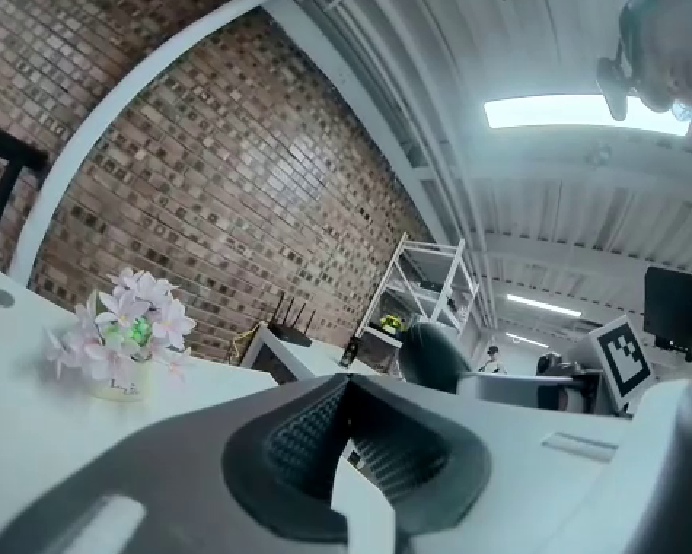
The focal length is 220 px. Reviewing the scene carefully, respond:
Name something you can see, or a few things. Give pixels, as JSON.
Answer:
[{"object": "case", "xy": [434, 357]}]

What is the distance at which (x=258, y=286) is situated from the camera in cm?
122.1

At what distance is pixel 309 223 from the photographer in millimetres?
1356

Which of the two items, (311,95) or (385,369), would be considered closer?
(311,95)

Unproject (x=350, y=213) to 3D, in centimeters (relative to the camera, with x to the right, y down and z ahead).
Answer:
(3.2, -46.4, 156.4)

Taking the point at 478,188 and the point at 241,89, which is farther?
the point at 478,188

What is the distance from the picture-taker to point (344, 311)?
5.761 ft

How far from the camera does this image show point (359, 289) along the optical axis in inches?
71.57

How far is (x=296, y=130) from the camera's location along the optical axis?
113.1cm

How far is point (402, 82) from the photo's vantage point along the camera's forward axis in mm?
1122

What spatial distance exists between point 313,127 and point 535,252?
292.2 centimetres

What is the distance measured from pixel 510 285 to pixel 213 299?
4742 mm

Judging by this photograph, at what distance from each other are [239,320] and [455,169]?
2.077 m

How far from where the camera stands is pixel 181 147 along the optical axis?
0.774m

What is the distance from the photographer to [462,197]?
2311 mm

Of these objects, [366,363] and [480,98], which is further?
[366,363]

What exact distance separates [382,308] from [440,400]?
206.6cm

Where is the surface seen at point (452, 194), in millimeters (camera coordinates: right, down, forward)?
(1038, -795, 1936)
